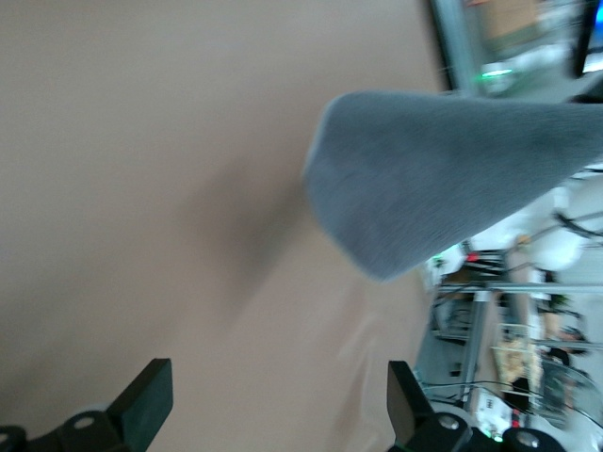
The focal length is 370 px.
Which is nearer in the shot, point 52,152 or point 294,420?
point 52,152

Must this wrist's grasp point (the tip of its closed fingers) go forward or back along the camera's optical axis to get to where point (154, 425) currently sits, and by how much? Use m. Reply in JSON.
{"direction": "back", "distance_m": 0.029}

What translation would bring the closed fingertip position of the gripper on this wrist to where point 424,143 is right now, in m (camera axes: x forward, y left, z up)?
(0.182, -0.124, 0.144)

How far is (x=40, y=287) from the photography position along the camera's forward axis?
1.110 ft

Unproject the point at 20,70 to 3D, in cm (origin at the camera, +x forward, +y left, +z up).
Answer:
(34.2, 26.8, 15.1)

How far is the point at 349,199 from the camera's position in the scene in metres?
0.38

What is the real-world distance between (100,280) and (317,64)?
603mm

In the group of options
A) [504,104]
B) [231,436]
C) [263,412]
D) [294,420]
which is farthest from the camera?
[294,420]

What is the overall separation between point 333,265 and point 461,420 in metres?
0.64

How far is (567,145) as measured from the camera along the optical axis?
0.923ft

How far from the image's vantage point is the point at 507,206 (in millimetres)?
309

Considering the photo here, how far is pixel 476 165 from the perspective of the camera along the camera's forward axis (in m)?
0.32

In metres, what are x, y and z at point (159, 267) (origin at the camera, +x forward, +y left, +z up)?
(0.436, 0.173, -0.045)

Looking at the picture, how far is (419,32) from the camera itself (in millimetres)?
1372

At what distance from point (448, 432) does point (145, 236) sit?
40.0 cm

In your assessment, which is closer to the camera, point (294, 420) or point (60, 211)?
point (60, 211)

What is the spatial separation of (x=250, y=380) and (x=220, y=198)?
0.886 feet

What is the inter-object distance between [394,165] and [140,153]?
29.2cm

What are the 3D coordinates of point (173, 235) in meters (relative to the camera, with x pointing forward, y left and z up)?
(0.456, 0.163, -0.007)

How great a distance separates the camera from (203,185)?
49.9cm

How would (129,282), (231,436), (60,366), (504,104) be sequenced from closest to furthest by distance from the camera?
(504,104) < (60,366) < (129,282) < (231,436)

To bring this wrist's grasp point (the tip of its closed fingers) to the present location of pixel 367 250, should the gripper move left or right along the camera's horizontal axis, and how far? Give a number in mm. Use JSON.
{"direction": "right", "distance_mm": 74}

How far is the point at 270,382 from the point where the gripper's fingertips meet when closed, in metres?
0.44

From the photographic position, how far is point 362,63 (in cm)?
94.1

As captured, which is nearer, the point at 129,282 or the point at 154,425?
the point at 154,425

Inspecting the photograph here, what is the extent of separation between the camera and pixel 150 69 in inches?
17.76

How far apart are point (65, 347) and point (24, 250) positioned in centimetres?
10.0
